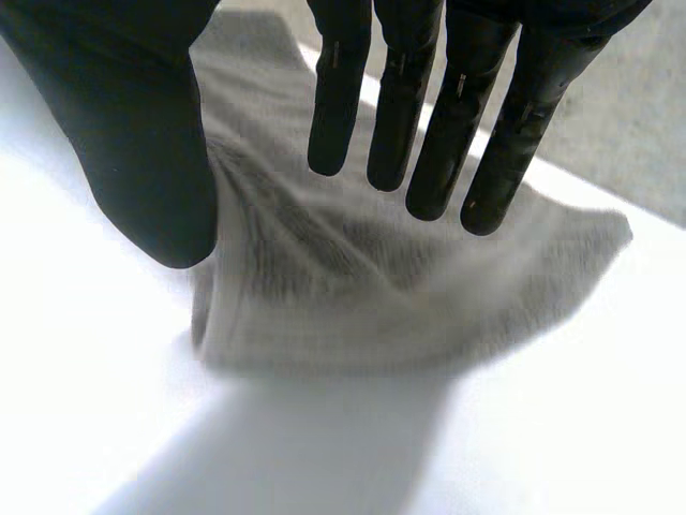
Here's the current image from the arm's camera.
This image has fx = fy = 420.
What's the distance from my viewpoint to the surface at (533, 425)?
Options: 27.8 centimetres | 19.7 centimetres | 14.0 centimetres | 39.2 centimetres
27.8 centimetres
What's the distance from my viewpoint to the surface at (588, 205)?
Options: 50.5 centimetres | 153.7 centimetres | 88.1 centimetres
50.5 centimetres
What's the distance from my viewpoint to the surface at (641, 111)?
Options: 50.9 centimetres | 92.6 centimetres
50.9 centimetres
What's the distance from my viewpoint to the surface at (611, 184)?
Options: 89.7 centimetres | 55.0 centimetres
55.0 centimetres
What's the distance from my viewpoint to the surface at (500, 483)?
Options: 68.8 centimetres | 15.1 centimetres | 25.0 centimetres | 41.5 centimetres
25.0 centimetres
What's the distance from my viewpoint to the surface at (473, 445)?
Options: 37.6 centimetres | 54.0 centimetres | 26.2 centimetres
26.2 centimetres
